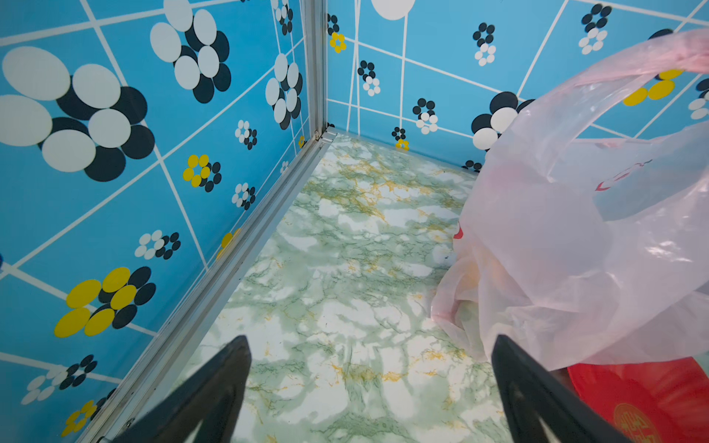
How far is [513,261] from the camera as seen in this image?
0.24 meters

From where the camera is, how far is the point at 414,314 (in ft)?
1.31

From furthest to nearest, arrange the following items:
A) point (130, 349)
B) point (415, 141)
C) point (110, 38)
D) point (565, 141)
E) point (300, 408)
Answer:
1. point (415, 141)
2. point (130, 349)
3. point (300, 408)
4. point (110, 38)
5. point (565, 141)

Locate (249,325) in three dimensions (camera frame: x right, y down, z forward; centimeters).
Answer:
(-17.3, 16.2, 35.8)

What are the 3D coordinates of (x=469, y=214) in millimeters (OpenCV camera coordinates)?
(126, 10, 314)

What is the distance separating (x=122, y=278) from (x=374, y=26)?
56.9 centimetres

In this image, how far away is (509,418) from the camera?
83 millimetres

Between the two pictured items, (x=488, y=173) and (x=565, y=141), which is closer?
(x=565, y=141)

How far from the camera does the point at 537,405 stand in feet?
0.23

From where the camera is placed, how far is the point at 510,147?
214 mm

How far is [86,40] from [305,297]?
1.148 ft

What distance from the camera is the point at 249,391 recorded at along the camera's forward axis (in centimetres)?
31.3

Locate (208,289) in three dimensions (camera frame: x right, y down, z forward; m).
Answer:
(-0.270, 0.130, 0.413)

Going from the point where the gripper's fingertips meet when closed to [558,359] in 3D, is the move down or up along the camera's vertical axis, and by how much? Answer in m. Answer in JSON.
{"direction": "down", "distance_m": 0.088}

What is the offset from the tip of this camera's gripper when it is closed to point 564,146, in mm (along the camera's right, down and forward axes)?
(134, -88, 76)

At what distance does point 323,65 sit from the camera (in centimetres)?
58.6

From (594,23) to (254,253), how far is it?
69.0 centimetres

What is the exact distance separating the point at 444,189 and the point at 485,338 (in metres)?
0.35

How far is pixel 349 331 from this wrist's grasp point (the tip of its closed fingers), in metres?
0.30

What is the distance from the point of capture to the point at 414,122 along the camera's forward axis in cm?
63.1

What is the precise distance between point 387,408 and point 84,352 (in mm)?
357

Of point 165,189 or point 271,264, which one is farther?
point 271,264

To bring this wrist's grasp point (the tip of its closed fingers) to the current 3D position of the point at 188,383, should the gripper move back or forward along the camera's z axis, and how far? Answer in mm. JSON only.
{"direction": "back", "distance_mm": 25}

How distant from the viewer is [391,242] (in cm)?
47.5

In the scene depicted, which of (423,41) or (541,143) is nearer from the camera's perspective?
(541,143)

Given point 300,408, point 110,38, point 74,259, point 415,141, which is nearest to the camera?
point 110,38

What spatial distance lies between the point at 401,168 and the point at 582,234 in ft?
1.49
